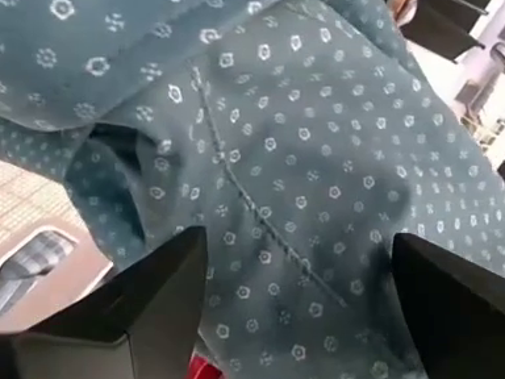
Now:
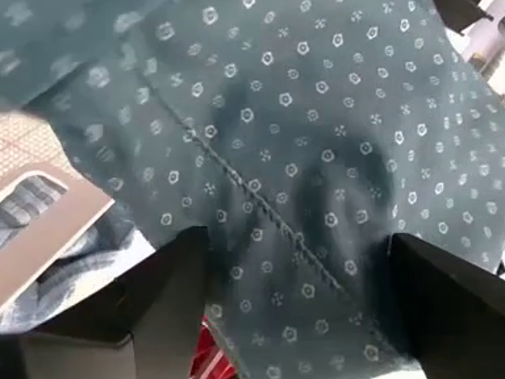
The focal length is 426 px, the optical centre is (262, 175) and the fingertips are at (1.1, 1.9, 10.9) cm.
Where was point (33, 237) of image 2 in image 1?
[46, 293]
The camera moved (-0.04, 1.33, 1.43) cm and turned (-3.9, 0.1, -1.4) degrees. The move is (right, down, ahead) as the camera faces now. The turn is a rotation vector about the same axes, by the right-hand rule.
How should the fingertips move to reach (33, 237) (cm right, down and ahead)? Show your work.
Match in image 1: (46, 293)
Lens distortion: small
Corrected for the turn = (46, 293) rotated by (3.9, -0.1, 1.4) degrees = (46, 257)
Parallax in y = 257 - 237 = 20 px
Pixels from centre = 257 - 175 = 82 px
Depth = (focal length · move down - pixels from centre · move ahead) / parallax = (426 · 1.33 - 82 · 1.43) / 20 = (566.58 - 117.26) / 20 = 449.32 / 20 = 22.5 cm
Right of the camera = (x - centre x) · depth / focal length = (33 - 262) · 22.5 / 426 = -12.1 cm
Down from the camera = (y - centre y) · depth / focal length = (237 - 175) · 22.5 / 426 = 3.3 cm
Offset = (right, down, depth) - fingertips = (-12.1, 3.3, 22.5) - (1.1, 1.9, 10.9) = (-13.2, 1.4, 11.6) cm
Between the fingers? no
